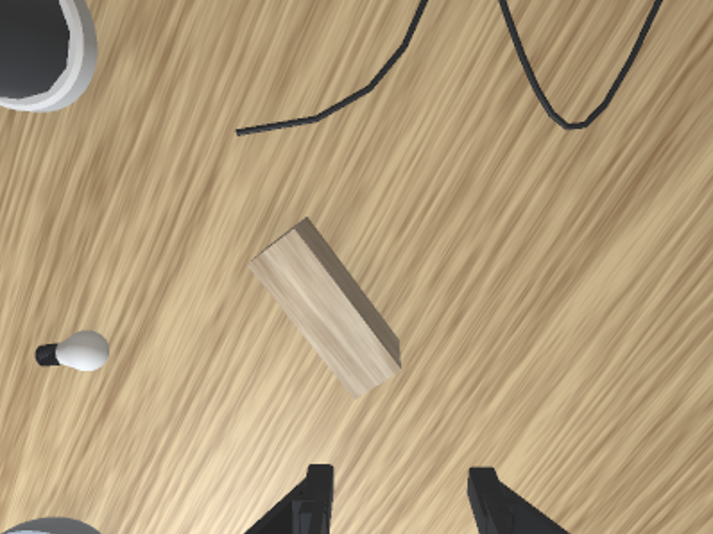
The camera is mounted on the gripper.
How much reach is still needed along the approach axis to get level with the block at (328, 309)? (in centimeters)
That'd be 19.6 centimeters.
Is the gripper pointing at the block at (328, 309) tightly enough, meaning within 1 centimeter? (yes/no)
no
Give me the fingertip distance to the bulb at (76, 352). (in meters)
That's about 0.322 meters.
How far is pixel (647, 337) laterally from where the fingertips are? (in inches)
7.7 inches right, roughly.
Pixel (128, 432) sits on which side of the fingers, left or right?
My answer: left.
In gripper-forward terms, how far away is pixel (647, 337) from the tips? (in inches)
9.8 inches in the pointing direction.
